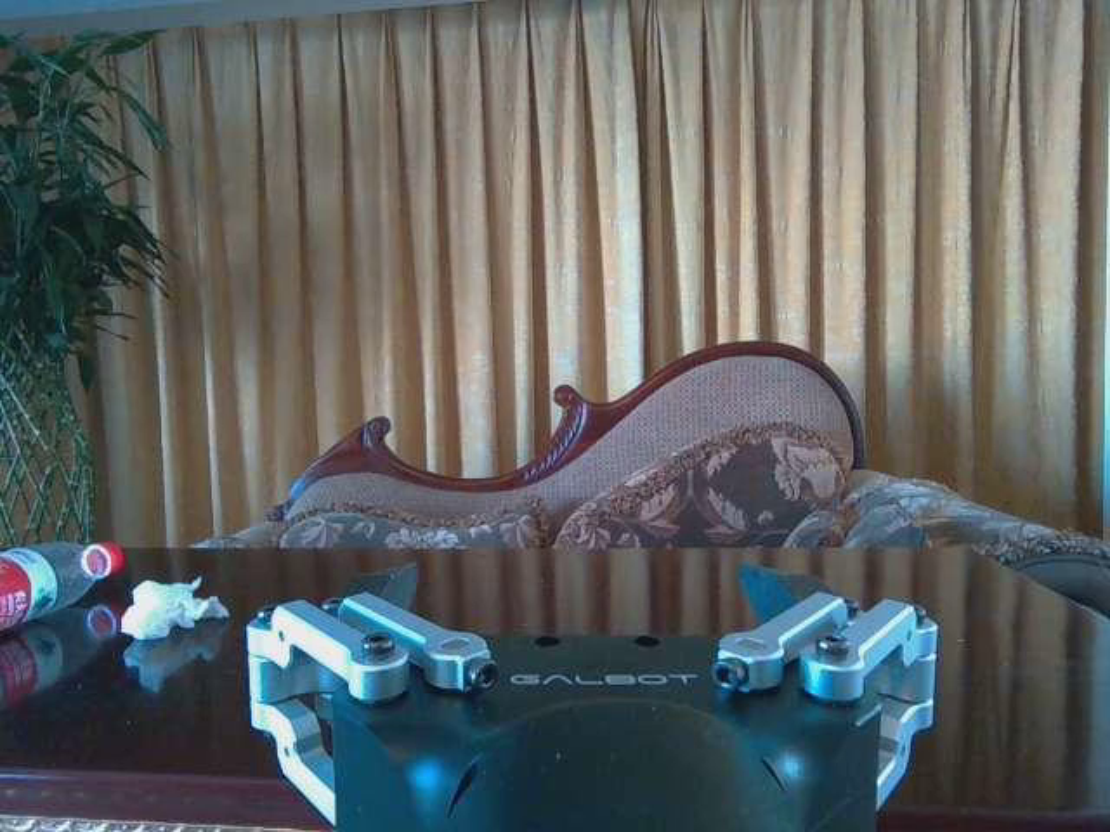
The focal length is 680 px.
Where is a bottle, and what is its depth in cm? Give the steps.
Location: (44, 576)
Edge pixels: (52, 542), (64, 605)
Span in pixels = √((64 − 52)² + (605 − 542)²) = 64 px
Physical span ≈ 5.7 cm
Distance from the camera = focal length × physical span / span in pixels = 680 × 5.7 / 64 = 60.6 cm
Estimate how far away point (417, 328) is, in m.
2.540
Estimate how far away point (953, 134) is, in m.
2.315
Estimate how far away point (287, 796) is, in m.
0.342
